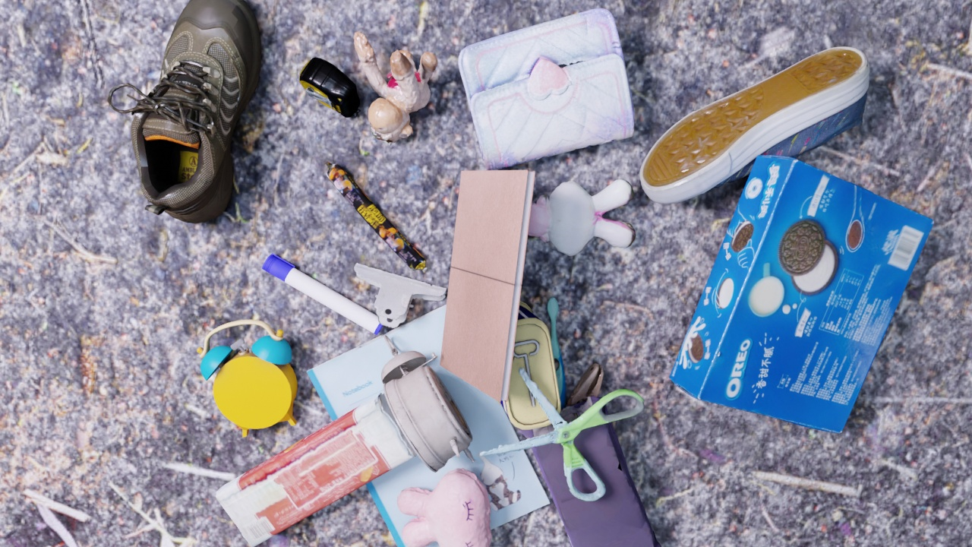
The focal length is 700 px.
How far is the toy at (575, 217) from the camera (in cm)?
72.2
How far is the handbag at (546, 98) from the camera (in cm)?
69.2
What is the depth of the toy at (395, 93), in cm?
70.1
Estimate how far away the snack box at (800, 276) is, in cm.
68.3
